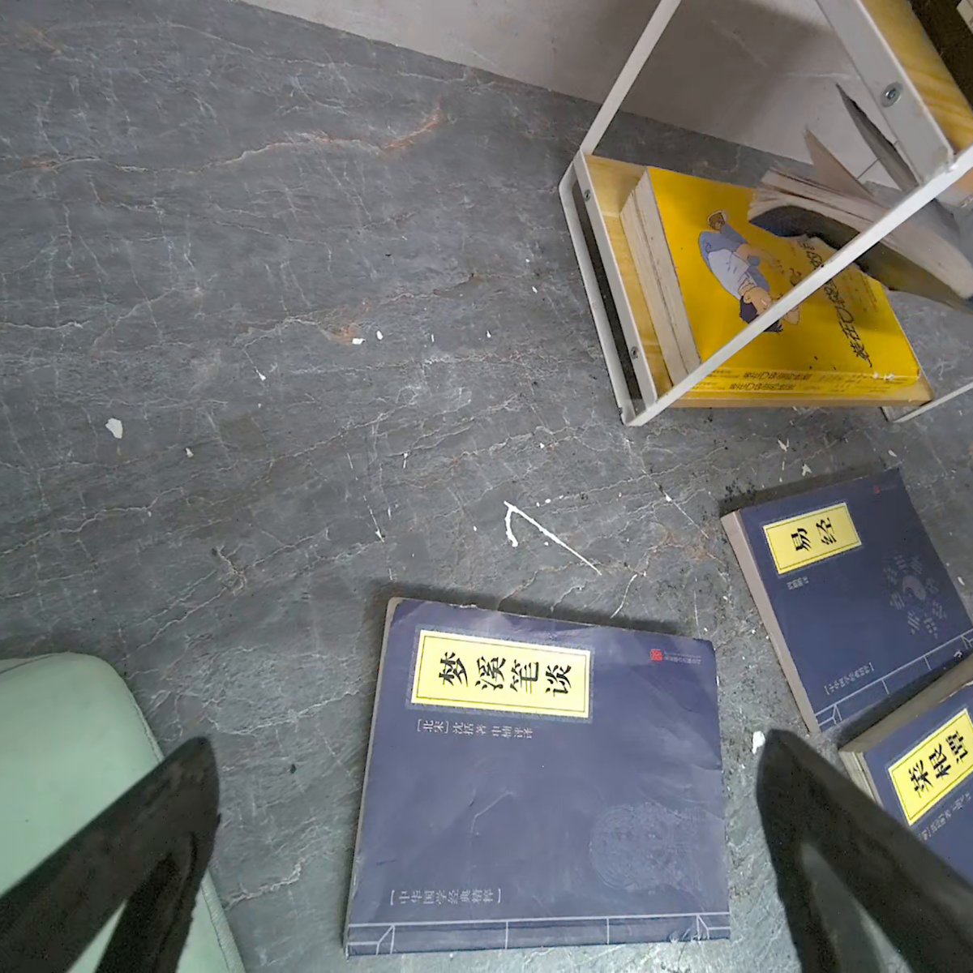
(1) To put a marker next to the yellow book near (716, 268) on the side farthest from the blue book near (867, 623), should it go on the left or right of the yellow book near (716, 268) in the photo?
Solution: left
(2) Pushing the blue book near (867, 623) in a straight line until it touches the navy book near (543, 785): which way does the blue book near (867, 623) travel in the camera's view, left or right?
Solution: left
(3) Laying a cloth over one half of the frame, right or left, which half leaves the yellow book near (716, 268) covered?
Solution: right
